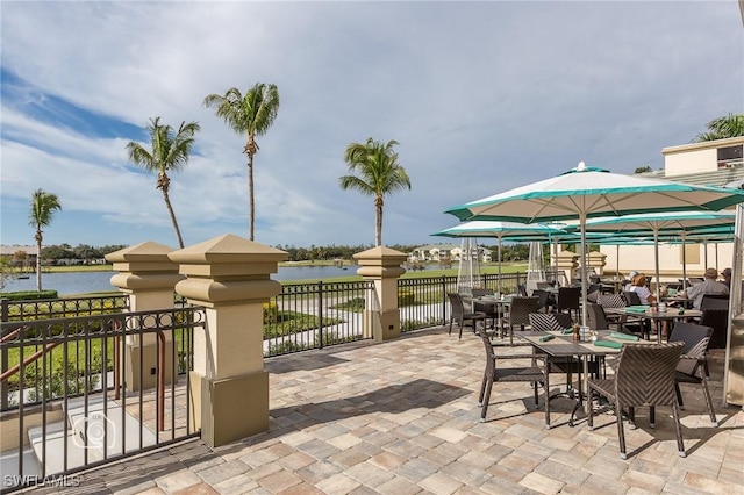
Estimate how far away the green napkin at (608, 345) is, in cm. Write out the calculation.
Edge pixels: (594, 342), (622, 346)
Physical span ≈ 30.6 cm
Span in pixels = √((622 - 594)² + (346 - 342)²) = 28 px
Focal length ≈ 380 px
Depth = focal length · physical span / span in pixels = 380 · 30.6 / 28 = 415.3 cm
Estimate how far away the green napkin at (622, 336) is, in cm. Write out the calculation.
Edge pixels: (610, 334), (639, 340)
Physical span ≈ 35.1 cm
Span in pixels = √((639 - 610)² + (340 - 334)²) = 30 px
Depth = focal length · physical span / span in pixels = 380 · 35.1 / 30 = 444.6 cm
